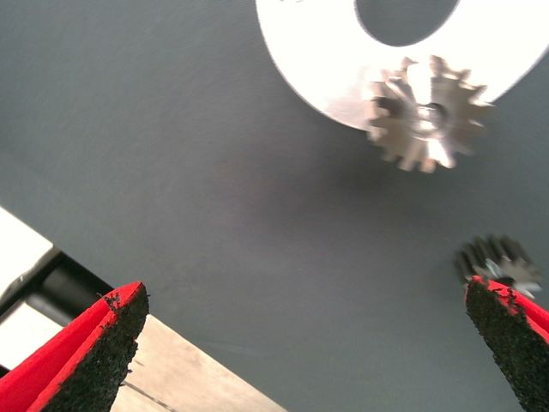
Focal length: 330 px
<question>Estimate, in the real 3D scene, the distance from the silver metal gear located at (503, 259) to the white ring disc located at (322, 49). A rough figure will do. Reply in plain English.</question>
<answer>Measured in 3D, the distance from the silver metal gear located at (503, 259) to the white ring disc located at (322, 49) is 16 cm.</answer>
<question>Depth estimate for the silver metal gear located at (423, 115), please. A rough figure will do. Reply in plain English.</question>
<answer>Measured from the camera, the silver metal gear located at (423, 115) is 14 cm away.</answer>
